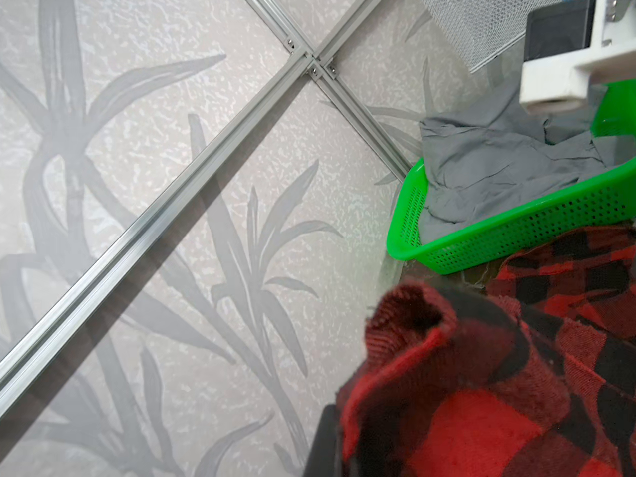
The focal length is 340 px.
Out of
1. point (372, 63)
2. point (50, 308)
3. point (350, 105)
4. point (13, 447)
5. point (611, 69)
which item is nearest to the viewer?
point (611, 69)

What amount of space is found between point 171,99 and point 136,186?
141mm

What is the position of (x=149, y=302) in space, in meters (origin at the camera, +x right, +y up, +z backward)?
(-0.200, -0.072, -0.429)

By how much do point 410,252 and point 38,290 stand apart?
1.437ft

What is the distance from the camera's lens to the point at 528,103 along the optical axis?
0.595 ft

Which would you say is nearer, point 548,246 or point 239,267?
point 548,246

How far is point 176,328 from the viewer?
43.9cm

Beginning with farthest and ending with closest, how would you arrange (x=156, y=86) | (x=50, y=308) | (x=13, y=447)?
(x=156, y=86) > (x=50, y=308) > (x=13, y=447)

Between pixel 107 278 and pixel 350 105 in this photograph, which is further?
pixel 350 105

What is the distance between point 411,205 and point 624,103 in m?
0.331

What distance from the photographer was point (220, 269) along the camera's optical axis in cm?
49.0

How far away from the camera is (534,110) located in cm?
18.8

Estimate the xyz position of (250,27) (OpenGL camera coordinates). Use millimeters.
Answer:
(-121, 365, -631)

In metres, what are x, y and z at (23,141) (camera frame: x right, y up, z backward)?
(-0.319, 0.100, -0.399)

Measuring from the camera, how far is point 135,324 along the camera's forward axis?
0.415m

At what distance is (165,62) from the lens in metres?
0.519

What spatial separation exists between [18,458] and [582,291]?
1.886 feet

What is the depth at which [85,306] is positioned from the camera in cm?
36.2

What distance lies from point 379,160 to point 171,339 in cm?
54.1

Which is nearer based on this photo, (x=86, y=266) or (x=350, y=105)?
(x=86, y=266)

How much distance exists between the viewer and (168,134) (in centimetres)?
49.5

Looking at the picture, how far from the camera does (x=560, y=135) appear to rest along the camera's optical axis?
48.7cm

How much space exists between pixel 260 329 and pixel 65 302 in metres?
0.227
